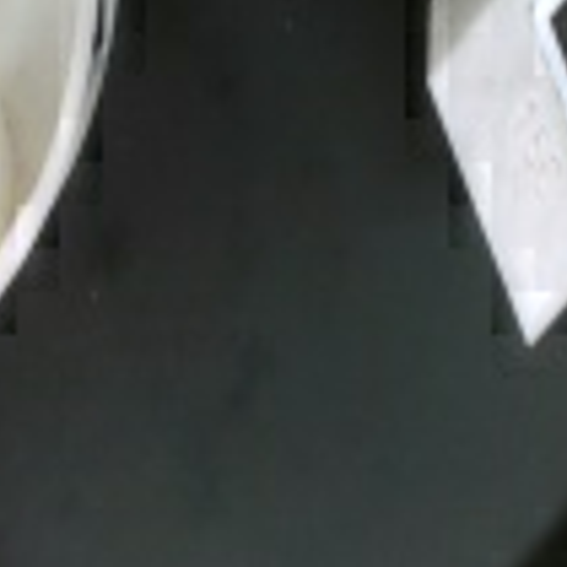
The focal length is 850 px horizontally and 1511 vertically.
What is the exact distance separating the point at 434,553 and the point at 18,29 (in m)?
0.12

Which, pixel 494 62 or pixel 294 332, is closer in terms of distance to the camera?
pixel 494 62

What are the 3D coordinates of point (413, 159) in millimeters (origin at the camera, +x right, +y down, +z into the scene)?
(29, -16, 191)

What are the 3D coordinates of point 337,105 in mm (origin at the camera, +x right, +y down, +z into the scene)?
(12, -22, 188)

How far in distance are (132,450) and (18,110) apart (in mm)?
51

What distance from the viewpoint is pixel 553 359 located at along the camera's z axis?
0.653ft

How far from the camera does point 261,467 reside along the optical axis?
200mm

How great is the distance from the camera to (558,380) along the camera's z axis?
0.20 meters

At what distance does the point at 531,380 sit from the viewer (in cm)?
20.0

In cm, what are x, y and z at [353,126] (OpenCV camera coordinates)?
(1.6, -2.0, 18.9)

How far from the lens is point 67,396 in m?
0.20

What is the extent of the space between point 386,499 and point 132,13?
0.282 feet

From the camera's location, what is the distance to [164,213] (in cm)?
19.0

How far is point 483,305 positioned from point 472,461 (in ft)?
0.07

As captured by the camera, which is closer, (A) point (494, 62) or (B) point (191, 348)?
(A) point (494, 62)

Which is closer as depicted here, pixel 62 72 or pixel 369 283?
pixel 62 72

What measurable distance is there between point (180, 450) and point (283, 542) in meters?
0.03

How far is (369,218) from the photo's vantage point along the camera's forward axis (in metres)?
0.19

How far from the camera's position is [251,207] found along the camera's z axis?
0.626 feet

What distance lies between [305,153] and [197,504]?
53 mm

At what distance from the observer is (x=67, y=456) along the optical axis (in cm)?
19.7
